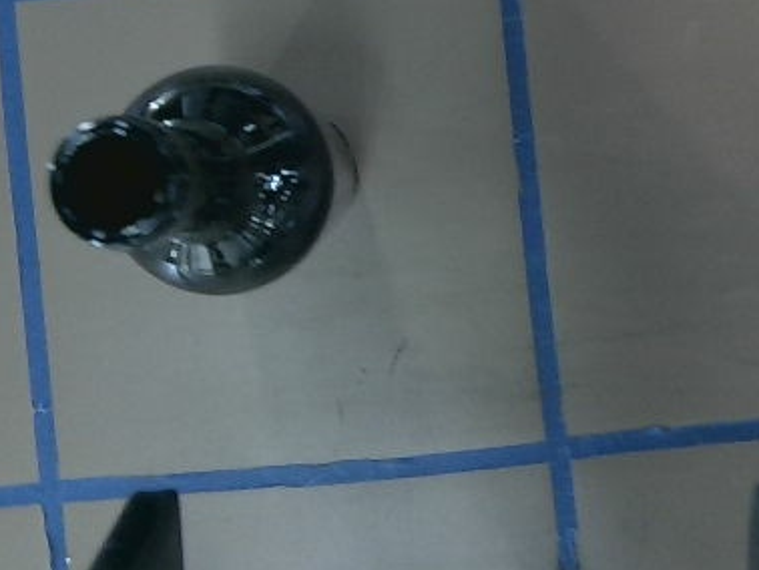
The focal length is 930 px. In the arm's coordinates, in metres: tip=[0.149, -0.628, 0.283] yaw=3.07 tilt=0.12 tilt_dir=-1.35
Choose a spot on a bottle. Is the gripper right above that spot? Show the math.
Bottle: pixel (213, 181)
Going straight down, the gripper lands at: (434, 300)
Gap right in the picture ≈ -0.056 m
Gap up in the picture ≈ 0.057 m
Picture right, in the arm's axes = (cos(yaw), sin(yaw)) = (cos(3.07), sin(3.07)) = (-0.997, 0.072)
Picture up, in the arm's axes = (-sin(yaw), cos(yaw)) = (-0.072, -0.997)
Move = gap right * picture right + gap up * picture up = -0.056 * (-0.997, 0.072) + 0.057 * (-0.072, -0.997) = (0.052, -0.061) m
New position = tip + move = (0.149, -0.628) + (0.052, -0.061) = (0.201, -0.689) m
Length of the move = sqrt(0.052^2 + (-0.061)^2) = 0.080 m
Lined up (within 0.02 m)? 0.080 >= 0.02, so no
